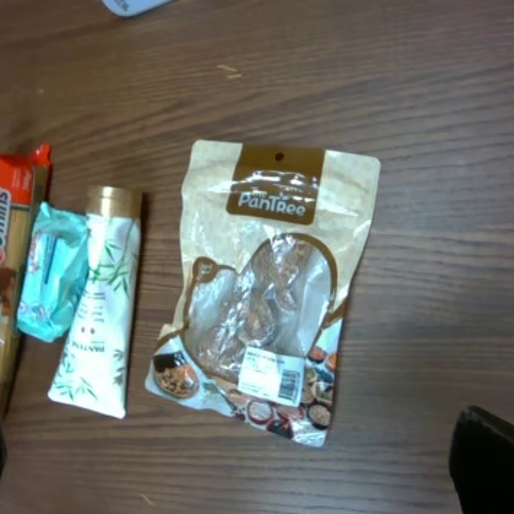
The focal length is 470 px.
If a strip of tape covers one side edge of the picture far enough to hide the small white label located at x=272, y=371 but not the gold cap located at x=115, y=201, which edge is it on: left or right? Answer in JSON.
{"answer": "right"}
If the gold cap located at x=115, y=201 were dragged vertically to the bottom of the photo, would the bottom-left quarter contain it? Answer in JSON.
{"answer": "yes"}
